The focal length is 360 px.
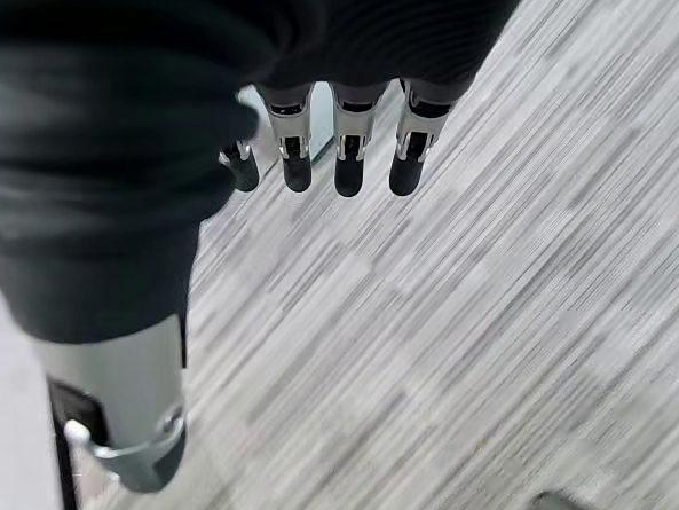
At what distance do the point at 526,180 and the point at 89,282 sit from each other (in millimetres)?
852

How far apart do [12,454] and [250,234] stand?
921 millimetres

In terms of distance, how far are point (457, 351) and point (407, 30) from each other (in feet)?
2.33

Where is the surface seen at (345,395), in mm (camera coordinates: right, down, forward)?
(12, 313, 789)

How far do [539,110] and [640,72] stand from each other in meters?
0.18

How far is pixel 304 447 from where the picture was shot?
791 mm

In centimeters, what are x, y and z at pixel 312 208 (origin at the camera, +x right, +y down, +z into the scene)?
(-8.1, -13.7, 106.0)

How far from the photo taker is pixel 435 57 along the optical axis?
3.26 inches

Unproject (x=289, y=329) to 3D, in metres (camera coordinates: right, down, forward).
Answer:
(-0.133, 0.196, 0.937)

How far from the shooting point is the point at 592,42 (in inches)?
32.43

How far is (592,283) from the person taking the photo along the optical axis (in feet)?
2.13

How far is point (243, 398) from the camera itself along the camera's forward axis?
929 millimetres

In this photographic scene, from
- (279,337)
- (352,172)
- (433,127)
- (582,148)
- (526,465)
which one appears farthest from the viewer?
(279,337)

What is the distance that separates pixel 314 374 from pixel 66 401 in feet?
2.71

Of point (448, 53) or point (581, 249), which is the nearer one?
point (448, 53)

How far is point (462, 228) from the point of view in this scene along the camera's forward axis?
804 millimetres

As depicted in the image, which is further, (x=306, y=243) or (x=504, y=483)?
(x=306, y=243)

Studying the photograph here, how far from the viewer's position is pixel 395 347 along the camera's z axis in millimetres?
774

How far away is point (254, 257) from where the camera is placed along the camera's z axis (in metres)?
1.11

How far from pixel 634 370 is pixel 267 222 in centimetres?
93.2

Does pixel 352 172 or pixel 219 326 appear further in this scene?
pixel 219 326

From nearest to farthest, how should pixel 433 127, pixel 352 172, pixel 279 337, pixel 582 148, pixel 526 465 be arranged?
pixel 433 127
pixel 352 172
pixel 526 465
pixel 582 148
pixel 279 337

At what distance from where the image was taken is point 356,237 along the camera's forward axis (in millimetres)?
938
